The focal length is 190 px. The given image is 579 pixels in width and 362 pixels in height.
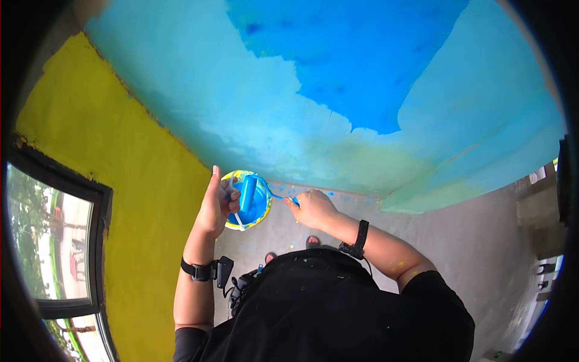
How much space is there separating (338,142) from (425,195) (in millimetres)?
949

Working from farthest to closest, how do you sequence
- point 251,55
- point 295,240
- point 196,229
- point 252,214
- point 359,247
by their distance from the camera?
point 295,240 → point 252,214 → point 251,55 → point 359,247 → point 196,229

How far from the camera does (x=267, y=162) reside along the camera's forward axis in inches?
48.27

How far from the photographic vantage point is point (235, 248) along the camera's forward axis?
1.51m

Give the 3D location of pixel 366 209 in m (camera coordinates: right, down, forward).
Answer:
(0.712, 0.265, 1.616)

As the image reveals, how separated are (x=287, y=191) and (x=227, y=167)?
59.8 cm

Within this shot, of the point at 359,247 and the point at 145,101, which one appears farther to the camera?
the point at 145,101

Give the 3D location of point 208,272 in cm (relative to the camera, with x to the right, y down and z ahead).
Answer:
(-16.6, 18.4, 31.4)

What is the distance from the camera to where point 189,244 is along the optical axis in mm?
302

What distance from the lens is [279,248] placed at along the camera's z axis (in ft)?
4.96

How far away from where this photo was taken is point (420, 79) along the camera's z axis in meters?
0.37

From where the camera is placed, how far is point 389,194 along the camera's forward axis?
139.8cm

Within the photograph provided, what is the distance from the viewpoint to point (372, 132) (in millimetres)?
699

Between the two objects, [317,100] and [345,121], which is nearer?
[317,100]

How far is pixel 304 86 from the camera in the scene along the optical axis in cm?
52.9

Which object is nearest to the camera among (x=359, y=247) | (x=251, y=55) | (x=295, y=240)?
(x=359, y=247)

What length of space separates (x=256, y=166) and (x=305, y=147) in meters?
0.52

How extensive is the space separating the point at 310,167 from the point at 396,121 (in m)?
0.69

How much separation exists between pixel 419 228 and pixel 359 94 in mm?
1622

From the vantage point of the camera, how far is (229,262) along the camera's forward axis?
0.34 m

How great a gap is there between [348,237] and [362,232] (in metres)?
0.03

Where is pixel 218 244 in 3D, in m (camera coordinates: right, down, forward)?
(-0.637, 0.563, 1.494)

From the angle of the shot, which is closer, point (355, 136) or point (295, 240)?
point (355, 136)
